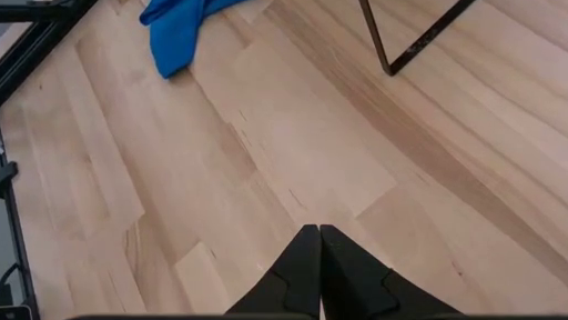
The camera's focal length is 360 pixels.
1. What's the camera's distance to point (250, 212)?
About 0.355 metres
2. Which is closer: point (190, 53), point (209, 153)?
Point (209, 153)
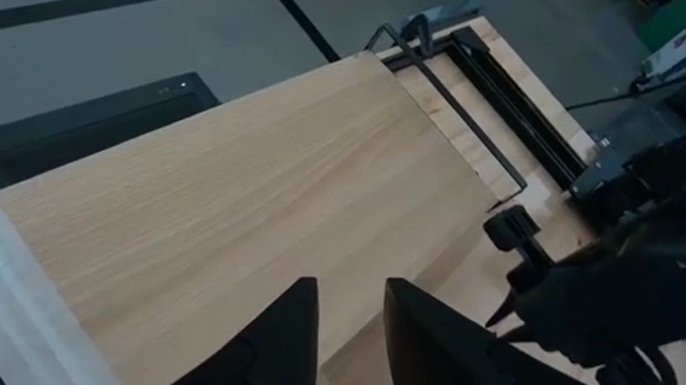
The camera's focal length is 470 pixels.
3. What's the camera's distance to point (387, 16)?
About 2.489 metres
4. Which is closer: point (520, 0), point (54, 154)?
Point (54, 154)
